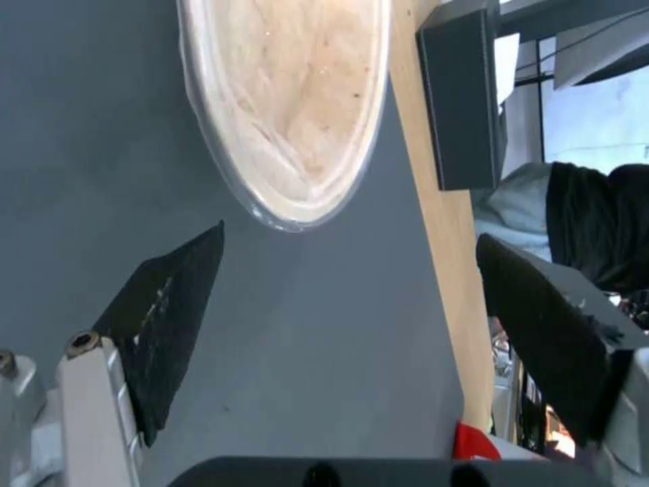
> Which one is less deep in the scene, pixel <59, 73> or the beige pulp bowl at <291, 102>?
pixel <59, 73>
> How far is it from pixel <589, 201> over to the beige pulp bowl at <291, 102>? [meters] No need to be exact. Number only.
1.33
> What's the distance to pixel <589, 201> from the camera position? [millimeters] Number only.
1141
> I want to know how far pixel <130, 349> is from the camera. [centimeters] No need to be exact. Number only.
7
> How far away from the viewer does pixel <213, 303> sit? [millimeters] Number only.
204
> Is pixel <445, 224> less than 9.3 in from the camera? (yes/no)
no
